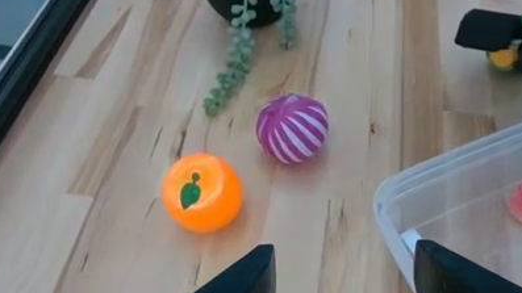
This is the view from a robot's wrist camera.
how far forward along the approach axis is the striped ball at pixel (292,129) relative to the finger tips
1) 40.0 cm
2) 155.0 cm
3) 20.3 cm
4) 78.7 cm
3) 20.3 cm
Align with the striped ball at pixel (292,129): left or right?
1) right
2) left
2) left
